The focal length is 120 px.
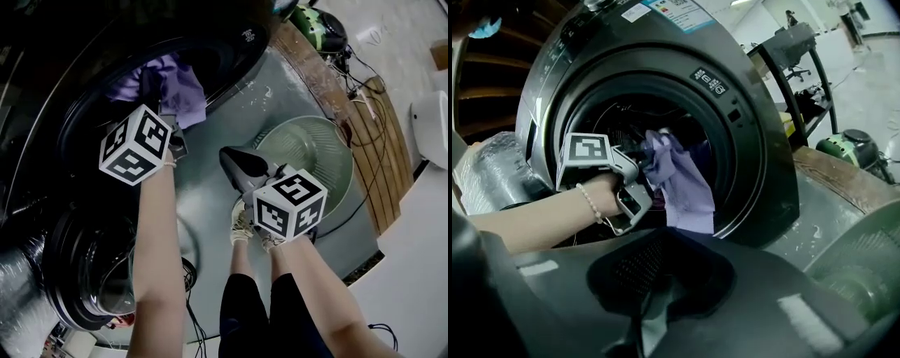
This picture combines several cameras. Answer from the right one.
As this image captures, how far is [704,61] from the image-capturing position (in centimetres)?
12.5

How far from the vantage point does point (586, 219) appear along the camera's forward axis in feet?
0.45

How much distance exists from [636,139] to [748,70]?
0.59 metres

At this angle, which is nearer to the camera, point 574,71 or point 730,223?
point 574,71

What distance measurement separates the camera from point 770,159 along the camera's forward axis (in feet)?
0.65

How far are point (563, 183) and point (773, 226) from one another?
485mm

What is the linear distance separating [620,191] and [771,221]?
1.218 ft

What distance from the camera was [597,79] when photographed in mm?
137

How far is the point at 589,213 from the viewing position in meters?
0.14

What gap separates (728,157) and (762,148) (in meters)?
0.07

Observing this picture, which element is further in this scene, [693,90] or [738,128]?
[738,128]

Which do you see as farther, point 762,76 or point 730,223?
point 730,223

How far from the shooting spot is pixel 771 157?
0.20m

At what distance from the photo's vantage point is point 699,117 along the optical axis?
0.17 metres

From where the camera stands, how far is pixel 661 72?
138mm

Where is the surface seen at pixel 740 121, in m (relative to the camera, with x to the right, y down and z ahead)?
(0.105, -0.091, 0.173)

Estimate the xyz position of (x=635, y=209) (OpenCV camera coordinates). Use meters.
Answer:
(-0.062, 0.046, 0.178)

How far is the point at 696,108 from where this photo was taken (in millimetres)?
167

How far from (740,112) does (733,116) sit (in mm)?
12

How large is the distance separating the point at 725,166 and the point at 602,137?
0.706 feet

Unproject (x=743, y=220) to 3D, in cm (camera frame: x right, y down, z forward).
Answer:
(15.9, 9.9, 26.5)
